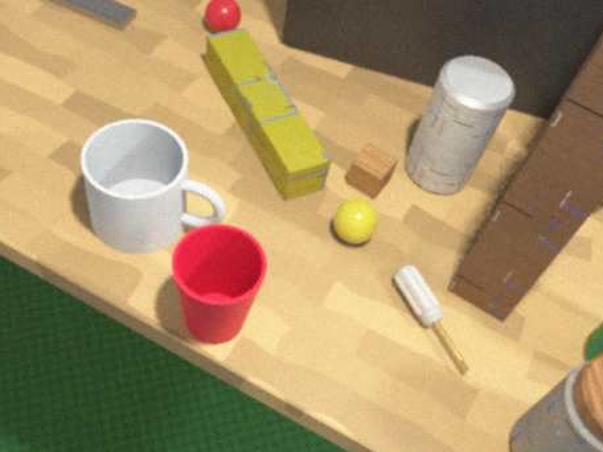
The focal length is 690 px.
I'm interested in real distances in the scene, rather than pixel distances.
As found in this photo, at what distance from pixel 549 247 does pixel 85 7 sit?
53.9cm

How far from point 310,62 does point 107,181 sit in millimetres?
274

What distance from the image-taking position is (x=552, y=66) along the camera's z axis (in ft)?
2.284

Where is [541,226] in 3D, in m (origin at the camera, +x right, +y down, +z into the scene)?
(0.175, 0.001, 0.504)

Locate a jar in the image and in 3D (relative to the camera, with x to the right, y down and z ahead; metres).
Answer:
(594, 424), at (0.184, 0.125, 0.435)

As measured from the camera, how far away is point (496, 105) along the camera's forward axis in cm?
58.3

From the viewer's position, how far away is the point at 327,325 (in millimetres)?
575

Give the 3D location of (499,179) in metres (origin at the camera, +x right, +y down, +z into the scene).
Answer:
(0.200, -0.047, 0.700)

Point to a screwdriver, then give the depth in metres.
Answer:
(425,304), 0.576 metres

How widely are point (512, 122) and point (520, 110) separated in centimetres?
1.9

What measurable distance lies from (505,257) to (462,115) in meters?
0.129

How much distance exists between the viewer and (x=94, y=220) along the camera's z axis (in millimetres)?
575

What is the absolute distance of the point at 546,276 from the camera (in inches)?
25.09

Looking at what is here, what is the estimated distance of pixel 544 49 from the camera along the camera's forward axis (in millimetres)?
681

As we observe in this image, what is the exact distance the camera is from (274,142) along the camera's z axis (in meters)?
0.628

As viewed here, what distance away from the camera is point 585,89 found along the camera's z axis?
1.360ft
